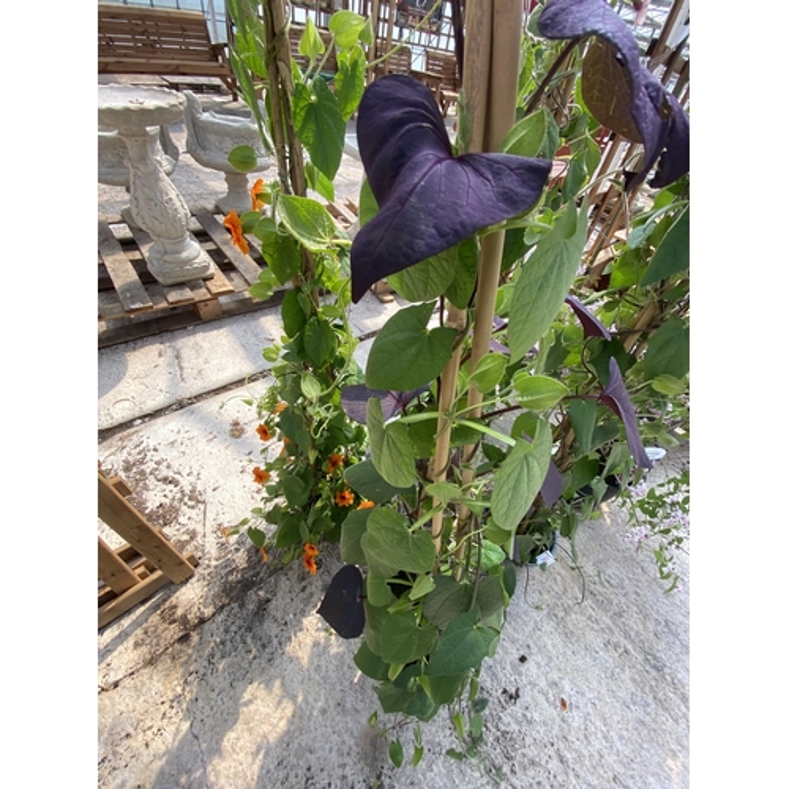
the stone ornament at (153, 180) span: 0.64 m
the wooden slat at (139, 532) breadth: 0.05 m
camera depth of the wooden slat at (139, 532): 1.09 m
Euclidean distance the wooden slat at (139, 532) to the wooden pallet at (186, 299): 0.99 m
